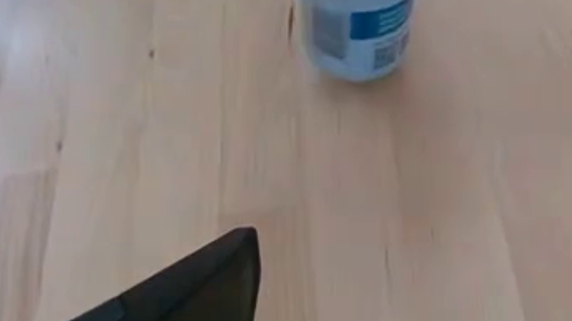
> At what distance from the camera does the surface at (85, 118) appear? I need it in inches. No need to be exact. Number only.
13
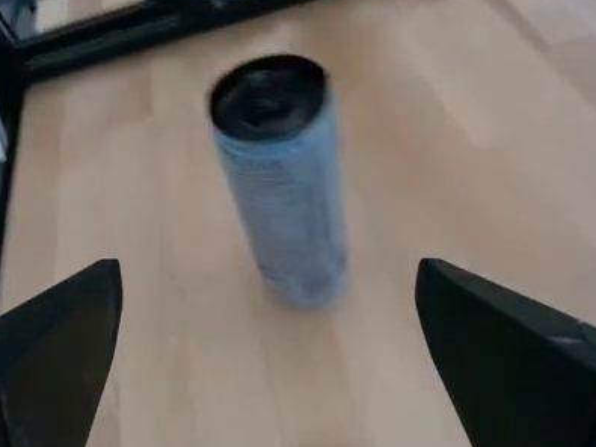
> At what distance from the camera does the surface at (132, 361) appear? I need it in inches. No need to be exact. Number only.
12
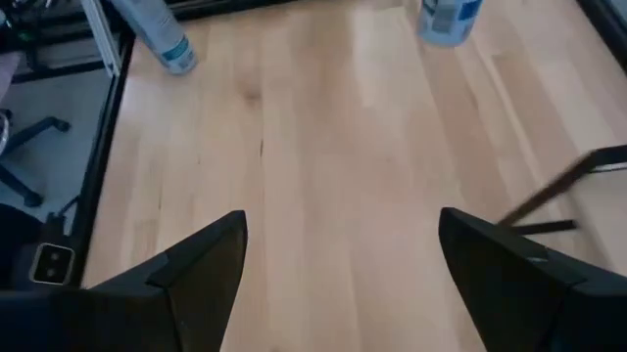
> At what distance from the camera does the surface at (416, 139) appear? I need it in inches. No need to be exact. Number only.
16
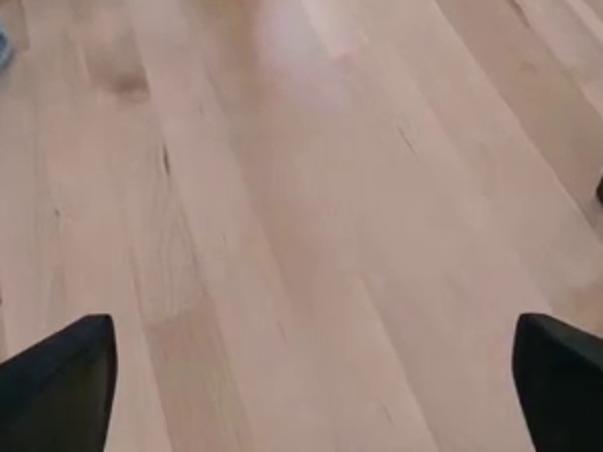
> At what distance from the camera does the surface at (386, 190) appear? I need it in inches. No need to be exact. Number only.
18
